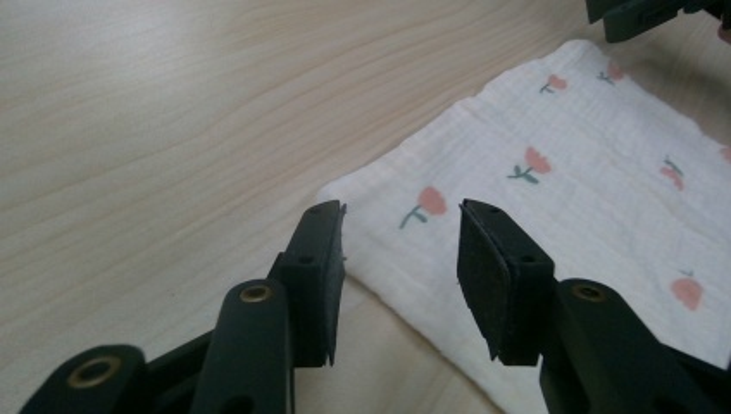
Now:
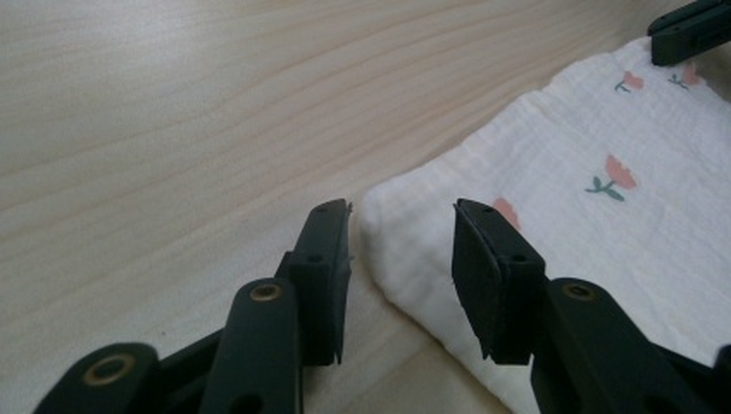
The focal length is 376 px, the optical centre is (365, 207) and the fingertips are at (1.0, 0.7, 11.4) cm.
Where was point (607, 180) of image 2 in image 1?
[526, 167]
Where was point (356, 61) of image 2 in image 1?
[315, 84]
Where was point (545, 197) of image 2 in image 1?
[471, 184]
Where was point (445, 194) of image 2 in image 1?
[384, 186]
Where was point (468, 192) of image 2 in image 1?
[402, 184]
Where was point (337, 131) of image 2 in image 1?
[299, 143]
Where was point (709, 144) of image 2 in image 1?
[626, 131]
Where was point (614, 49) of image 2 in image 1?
[545, 54]
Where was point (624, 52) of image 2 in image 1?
[555, 56]
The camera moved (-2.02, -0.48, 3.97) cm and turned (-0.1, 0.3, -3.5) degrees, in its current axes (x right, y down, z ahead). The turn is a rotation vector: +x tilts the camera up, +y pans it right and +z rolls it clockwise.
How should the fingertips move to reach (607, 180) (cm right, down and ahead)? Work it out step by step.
Match in image 1: (526, 167)
Lens distortion: small
Corrected for the turn = (526, 167) rotated by (0.1, -0.3, 3.5) degrees = (526, 176)
Parallax in x = 526 − 607 = -81 px
Pixels from centre = 526 − 365 = 161 px
Depth = (focal length × move right − pixels from centre × move ahead) ÷ parallax = (376 × (-2.02) − 161 × 3.97) ÷ (-81) = (-759.52 − 639.17) ÷ (-81) = -1398.69 ÷ (-81) = 17.3 cm
Right of the camera ≈ 11.3 cm
Down from the camera ≈ -1.3 cm
From the fingertips = (right, down, depth) − fingertips = (11.3, -1.3, 17.3) − (1.0, 0.7, 11.4) = (10.3, -2.0, 5.9) cm
Would closing now pinch that exact spot? no
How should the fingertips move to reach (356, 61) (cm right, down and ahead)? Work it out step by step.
Match in image 1: (315, 84)
Lens distortion: small
Corrected for the turn = (315, 84) rotated by (0.1, -0.3, 3.5) degrees = (321, 80)
Parallax in x = 321 − 356 = -35 px
Pixels from centre = 321 − 365 = -44 px
Depth = (focal length × move right − pixels from centre × move ahead) ÷ parallax = (376 × (-2.02) − (-44) × 3.97) ÷ (-35) = (-759.52 − (-174.68)) ÷ (-35) = -584.84 ÷ (-35) = 16.7 cm
Right of the camera = (x − centre x) × depth ÷ focal length = (356 − 365) × 16.7 ÷ 376 = -0.4 cm
Down from the camera = (y − centre y) × depth ÷ focal length = (61 − 207) × 16.7 ÷ 376 = -6.5 cm
From the fingertips = (right, down, depth) − fingertips = (-0.4, -6.5, 16.7) − (1.0, 0.7, 11.4) = (-1.4, -7.2, 5.3) cm
Would closing now pinch that exact spot? no
